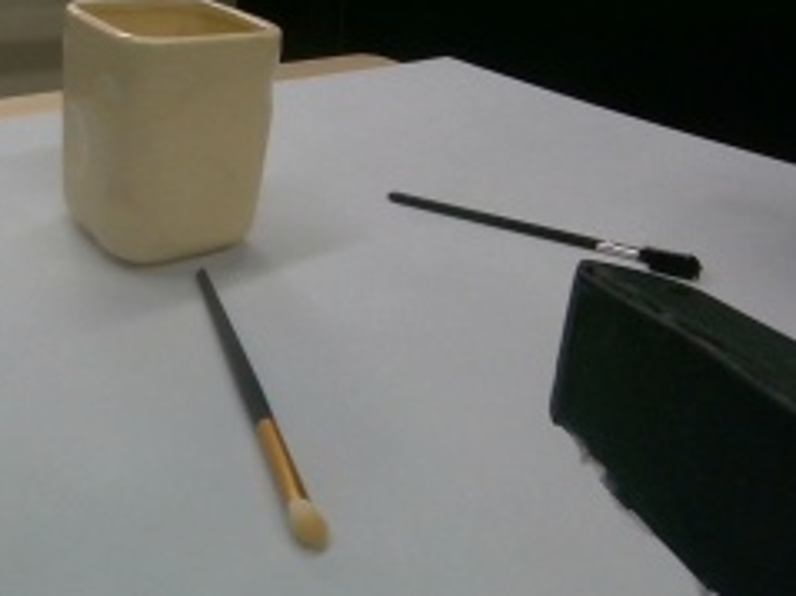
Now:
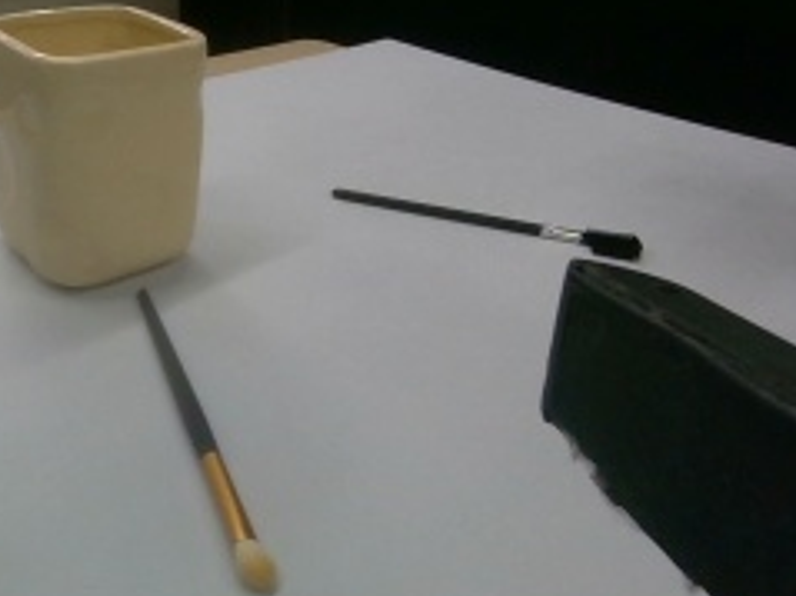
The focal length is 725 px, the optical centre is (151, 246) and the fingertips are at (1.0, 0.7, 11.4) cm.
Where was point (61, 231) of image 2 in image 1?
[129, 207]
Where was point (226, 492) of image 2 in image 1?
[281, 456]
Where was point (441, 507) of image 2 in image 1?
[488, 488]
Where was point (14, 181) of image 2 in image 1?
[87, 157]
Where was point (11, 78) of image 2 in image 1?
[93, 57]
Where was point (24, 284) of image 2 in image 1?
[89, 258]
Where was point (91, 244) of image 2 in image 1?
[156, 223]
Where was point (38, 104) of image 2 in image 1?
[117, 82]
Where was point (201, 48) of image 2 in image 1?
[275, 40]
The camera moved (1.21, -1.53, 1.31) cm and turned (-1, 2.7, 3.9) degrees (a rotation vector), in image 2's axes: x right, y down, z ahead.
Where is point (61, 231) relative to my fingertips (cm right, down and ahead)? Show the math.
Same point in image 1: (129, 207)
Lens distortion: small
With the camera's turn undone = (129, 207) rotated by (1, -2.7, -3.9) degrees = (92, 197)
Parallax in y = 197 - 231 = -34 px
Pixels from centre = 197 - 246 = -49 px
Depth = (focal length * move down - pixels from centre * move ahead) / parallax = (725 * (-1.53) - (-49) * 1.31) / (-34) = (-1109.25 - (-64.19)) / (-34) = -1045.06 / (-34) = 30.7 cm
Right of the camera = (x - centre x) * depth / focal length = (61 - 151) * 30.7 / 725 = -3.8 cm
Down from the camera = (y - centre y) * depth / focal length = (231 - 246) * 30.7 / 725 = -0.6 cm
From the fingertips = (right, down, depth) - fingertips = (-3.8, -0.6, 30.7) - (1.0, 0.7, 11.4) = (-4.8, -1.3, 19.3) cm
If I closed now, would that point be between the fingertips? no
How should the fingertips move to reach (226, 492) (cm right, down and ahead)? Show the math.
Same point in image 1: (281, 456)
Lens distortion: small
With the camera's turn undone = (281, 456) rotated by (1, -2.7, -3.9) degrees = (259, 433)
Parallax in y = 433 - 492 = -59 px
Pixels from centre = 433 - 246 = 187 px
Depth = (focal length * move down - pixels from centre * move ahead) / parallax = (725 * (-1.53) - 187 * 1.31) / (-59) = (-1109.25 - 244.97) / (-59) = -1354.22 / (-59) = 23.0 cm
Right of the camera = (x - centre x) * depth / focal length = (226 - 151) * 23.0 / 725 = 2.4 cm
Down from the camera = (y - centre y) * depth / focal length = (492 - 246) * 23.0 / 725 = 7.8 cm
From the fingertips = (right, down, depth) - fingertips = (2.4, 7.8, 23.0) - (1.0, 0.7, 11.4) = (1.4, 7.1, 11.6) cm
If I closed now, would that point be between the fingertips? no
